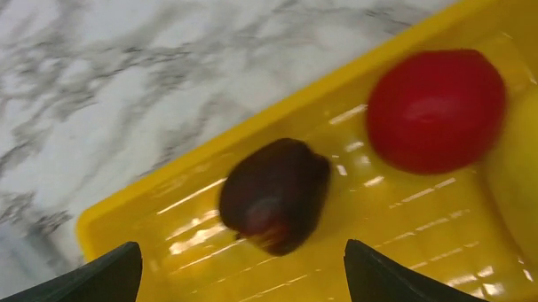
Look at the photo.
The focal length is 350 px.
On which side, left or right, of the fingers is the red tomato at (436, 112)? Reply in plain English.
To line up with the red tomato at (436, 112), the gripper must shift right.
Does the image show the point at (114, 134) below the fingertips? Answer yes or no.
No.
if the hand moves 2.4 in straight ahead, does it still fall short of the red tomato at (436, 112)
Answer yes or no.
Yes.
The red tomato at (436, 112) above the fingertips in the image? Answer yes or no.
Yes.
